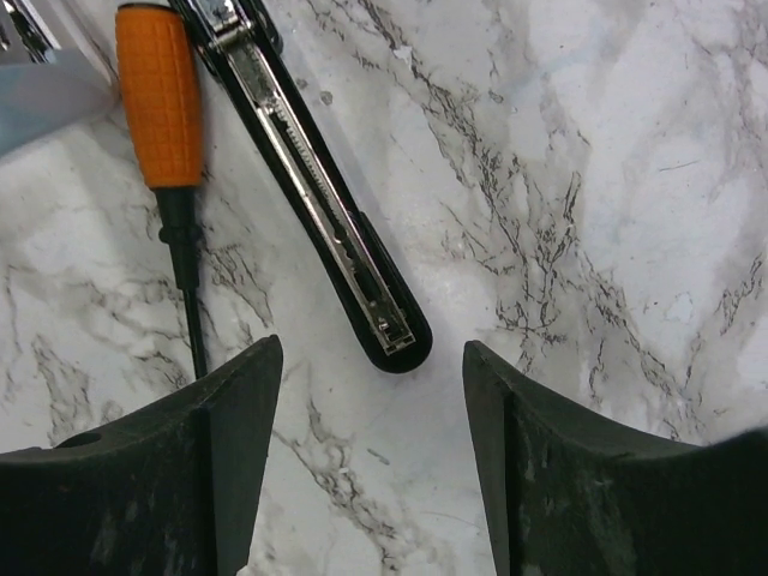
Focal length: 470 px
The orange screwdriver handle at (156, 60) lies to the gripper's left.
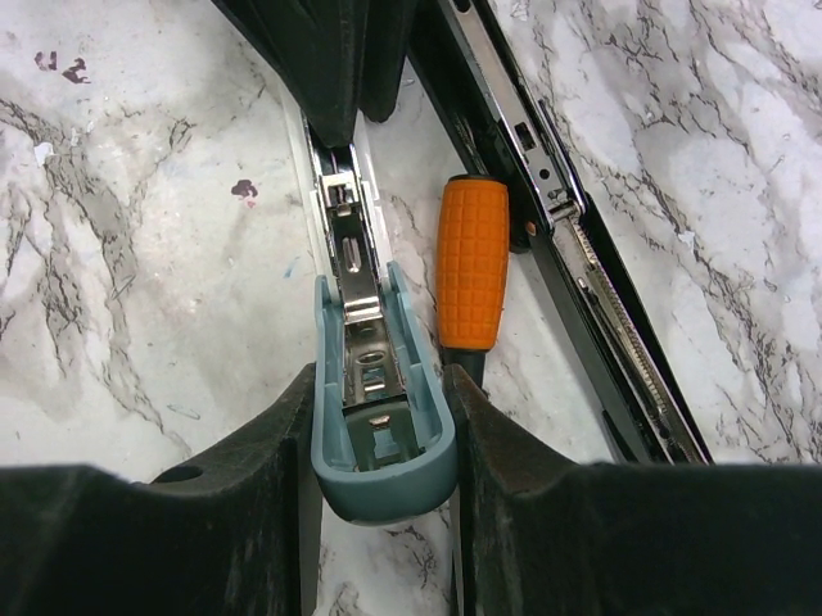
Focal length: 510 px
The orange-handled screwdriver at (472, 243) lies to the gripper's right.
